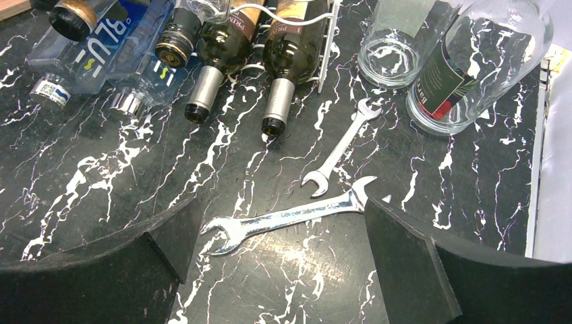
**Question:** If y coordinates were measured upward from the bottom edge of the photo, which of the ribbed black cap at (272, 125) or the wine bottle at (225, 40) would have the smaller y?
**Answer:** the ribbed black cap

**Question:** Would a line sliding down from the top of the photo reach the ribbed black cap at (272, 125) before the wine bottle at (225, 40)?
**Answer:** no

